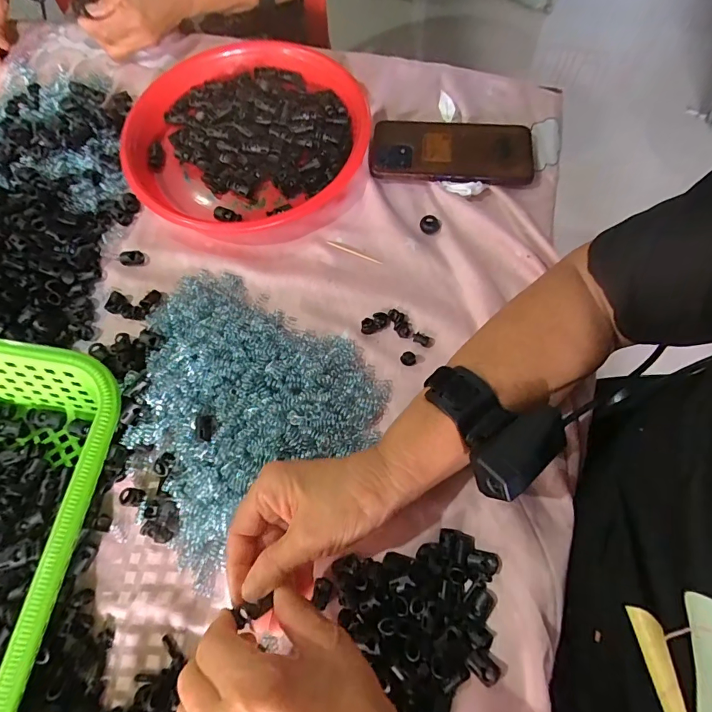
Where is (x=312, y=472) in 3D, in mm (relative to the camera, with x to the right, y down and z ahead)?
(-29, 77, 283)

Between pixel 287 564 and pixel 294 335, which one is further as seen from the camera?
pixel 294 335

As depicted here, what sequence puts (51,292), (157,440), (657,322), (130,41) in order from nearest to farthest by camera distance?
(657,322) → (157,440) → (51,292) → (130,41)

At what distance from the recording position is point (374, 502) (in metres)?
0.268

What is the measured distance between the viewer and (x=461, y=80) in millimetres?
480

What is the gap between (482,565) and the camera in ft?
1.005

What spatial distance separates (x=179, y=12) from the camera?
523 mm

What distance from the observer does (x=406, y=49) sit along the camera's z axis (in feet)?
4.463

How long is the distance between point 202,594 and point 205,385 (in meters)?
0.154

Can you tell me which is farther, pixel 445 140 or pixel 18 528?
pixel 445 140

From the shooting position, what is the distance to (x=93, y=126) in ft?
1.509

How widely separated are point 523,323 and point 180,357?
0.274 meters

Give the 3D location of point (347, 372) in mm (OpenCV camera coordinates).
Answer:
(-7, 14, 367)

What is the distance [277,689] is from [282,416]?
0.571ft

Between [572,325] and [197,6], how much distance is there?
23.20 inches

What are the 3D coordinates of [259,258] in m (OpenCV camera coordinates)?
(-0.094, -0.096, 0.416)

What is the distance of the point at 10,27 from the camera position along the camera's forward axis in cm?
54.5

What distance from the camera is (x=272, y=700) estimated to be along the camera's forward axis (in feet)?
0.657

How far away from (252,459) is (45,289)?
10.26 inches

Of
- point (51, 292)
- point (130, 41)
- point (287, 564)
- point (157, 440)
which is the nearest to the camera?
point (287, 564)

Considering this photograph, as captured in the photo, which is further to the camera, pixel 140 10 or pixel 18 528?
pixel 140 10

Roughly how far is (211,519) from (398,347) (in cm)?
20.5

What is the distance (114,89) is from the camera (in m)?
0.504
